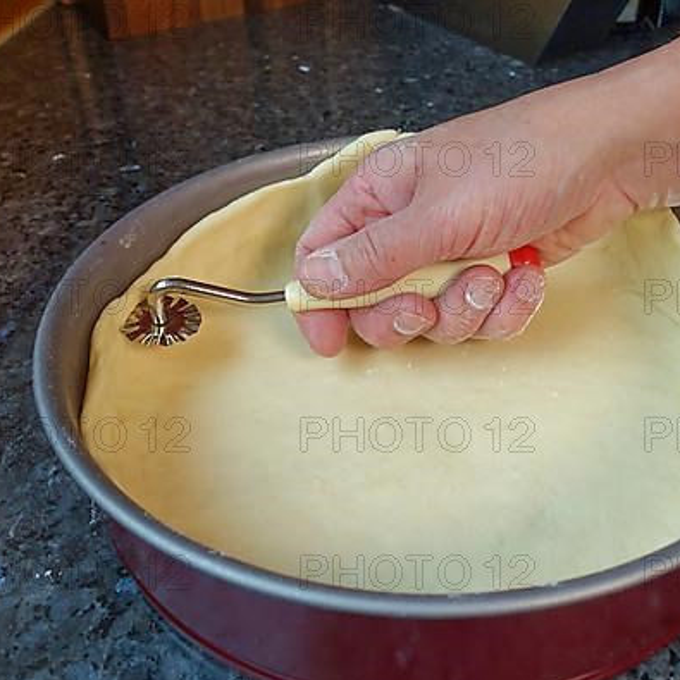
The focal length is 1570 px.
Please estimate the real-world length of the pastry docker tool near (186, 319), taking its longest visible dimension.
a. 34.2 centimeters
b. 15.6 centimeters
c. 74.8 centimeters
b
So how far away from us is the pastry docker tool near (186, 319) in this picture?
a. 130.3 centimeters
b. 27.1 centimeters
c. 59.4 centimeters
c
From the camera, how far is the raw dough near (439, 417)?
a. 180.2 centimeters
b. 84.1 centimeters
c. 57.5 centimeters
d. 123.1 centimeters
c
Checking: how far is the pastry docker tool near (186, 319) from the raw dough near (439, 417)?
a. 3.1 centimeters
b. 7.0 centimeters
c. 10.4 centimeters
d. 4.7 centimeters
c
